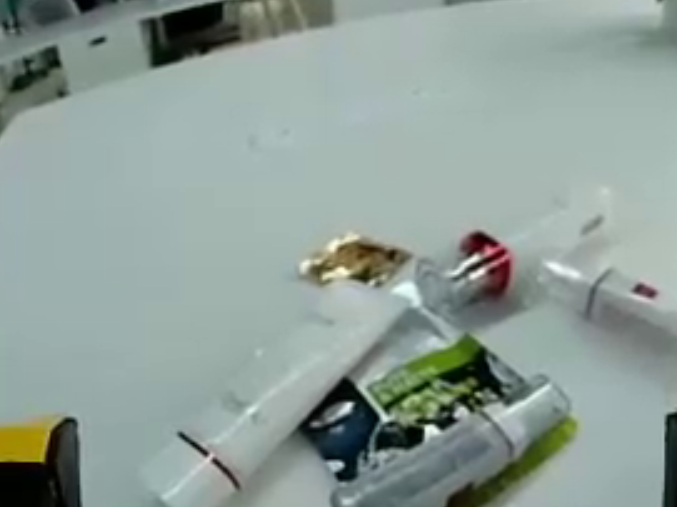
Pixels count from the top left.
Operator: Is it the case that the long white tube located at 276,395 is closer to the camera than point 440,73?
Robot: Yes.
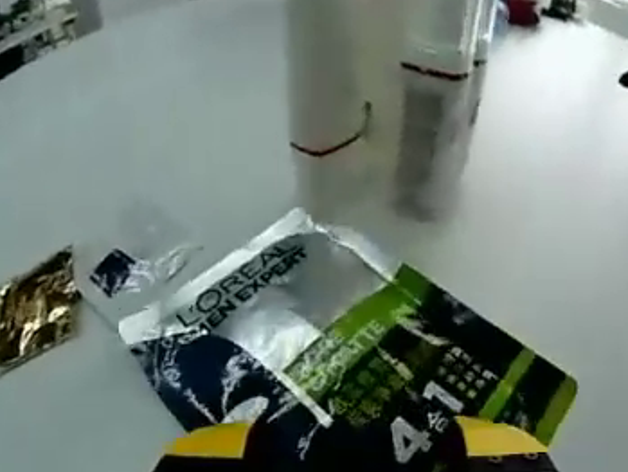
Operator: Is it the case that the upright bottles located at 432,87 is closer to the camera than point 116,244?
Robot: Yes.
